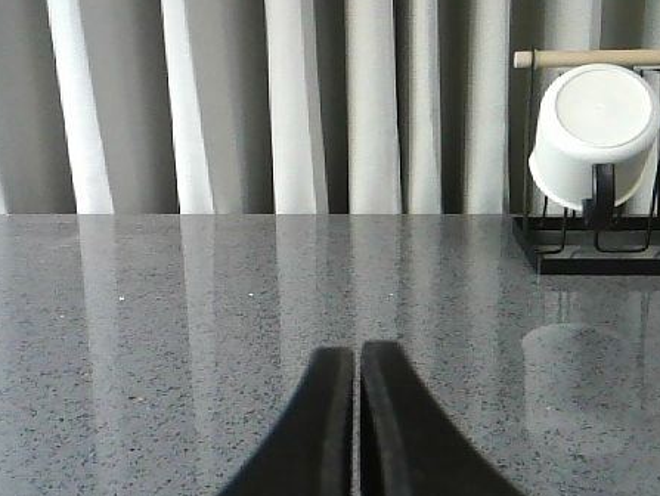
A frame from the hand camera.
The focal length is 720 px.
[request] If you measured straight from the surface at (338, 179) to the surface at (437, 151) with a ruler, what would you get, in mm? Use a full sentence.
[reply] A string stretched from the surface at (338, 179) to the surface at (437, 151) would measure 117mm.
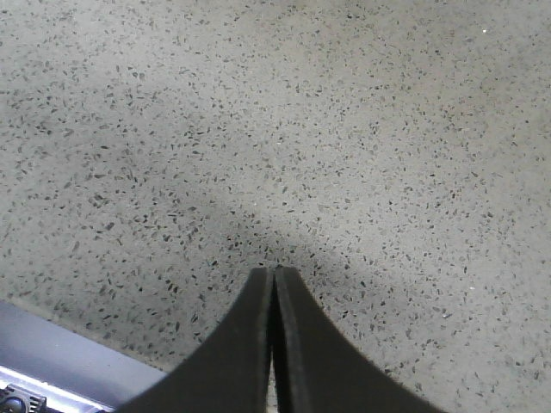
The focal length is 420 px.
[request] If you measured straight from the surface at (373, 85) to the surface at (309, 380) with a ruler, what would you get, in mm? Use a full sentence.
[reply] A string stretched from the surface at (373, 85) to the surface at (309, 380) would measure 214mm.
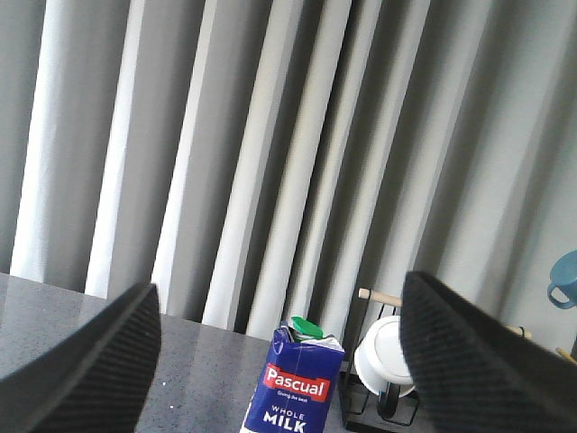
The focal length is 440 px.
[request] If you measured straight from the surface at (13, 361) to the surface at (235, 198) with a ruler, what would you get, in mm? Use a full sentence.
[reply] A string stretched from the surface at (13, 361) to the surface at (235, 198) would measure 390mm.
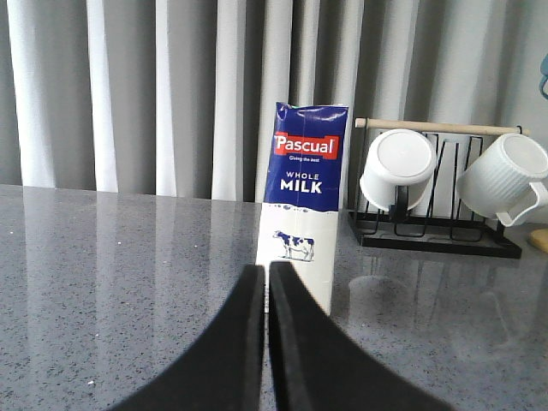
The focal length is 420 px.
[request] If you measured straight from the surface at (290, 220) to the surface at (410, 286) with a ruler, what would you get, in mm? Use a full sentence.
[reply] A string stretched from the surface at (290, 220) to the surface at (410, 286) would measure 199mm.
